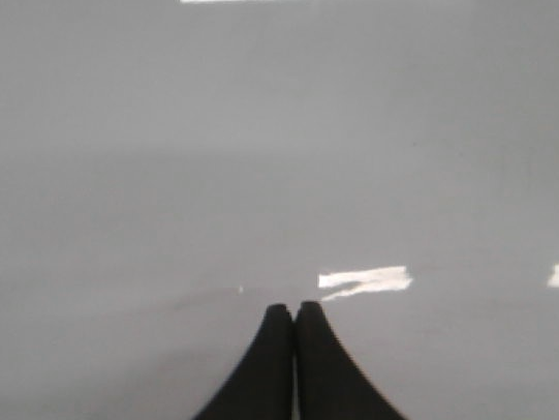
Check whether the distance from the camera to the spot at pixel x=451, y=281 is below 5 inches. Return a boolean.
Answer:
false
I want to know how far the spot at pixel x=80, y=234 is from the camera. Tell me briefly.
Answer:
The range from the camera to the spot at pixel x=80, y=234 is 6.4 inches.
How long would a straight line from the spot at pixel x=80, y=234 to the spot at pixel x=490, y=112 be? Tell me briefly.
Answer:
Between the spot at pixel x=80, y=234 and the spot at pixel x=490, y=112, the distance is 5.3 inches.
Are the camera and the spot at pixel x=265, y=221 separated by more than 3 inches? Return a boolean.
Answer:
true
